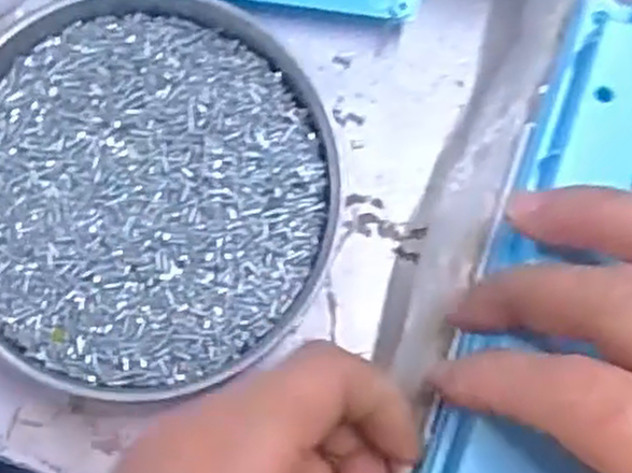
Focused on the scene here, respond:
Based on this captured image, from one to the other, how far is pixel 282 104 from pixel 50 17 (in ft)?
0.284

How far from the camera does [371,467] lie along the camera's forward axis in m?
0.250

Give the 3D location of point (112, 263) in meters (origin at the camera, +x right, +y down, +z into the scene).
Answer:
(-0.069, 0.009, 0.277)

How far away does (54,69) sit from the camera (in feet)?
0.942

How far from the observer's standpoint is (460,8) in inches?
12.53

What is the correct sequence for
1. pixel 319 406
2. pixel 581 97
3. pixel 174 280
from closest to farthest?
1. pixel 319 406
2. pixel 581 97
3. pixel 174 280

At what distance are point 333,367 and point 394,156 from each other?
104 mm

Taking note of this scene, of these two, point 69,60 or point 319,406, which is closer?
point 319,406

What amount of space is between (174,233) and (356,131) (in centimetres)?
7.5

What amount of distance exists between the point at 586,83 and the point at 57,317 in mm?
176

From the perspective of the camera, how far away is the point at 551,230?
0.231 m

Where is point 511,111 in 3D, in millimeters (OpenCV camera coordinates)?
(59, -39, 277)

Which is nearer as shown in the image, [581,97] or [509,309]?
[509,309]

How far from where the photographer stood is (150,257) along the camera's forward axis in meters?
0.281

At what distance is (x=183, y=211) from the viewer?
0.946 ft

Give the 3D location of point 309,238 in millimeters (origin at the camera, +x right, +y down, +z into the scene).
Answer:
(-3, 1, 286)

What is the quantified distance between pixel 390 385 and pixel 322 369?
23 mm

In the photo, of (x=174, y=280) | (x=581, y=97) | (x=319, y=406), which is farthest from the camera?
(x=174, y=280)

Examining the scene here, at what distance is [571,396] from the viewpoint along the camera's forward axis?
19.7cm

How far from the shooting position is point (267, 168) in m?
0.290

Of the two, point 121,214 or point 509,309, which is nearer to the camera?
point 509,309

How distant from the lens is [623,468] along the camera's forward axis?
190 millimetres

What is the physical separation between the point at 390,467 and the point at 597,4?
152mm
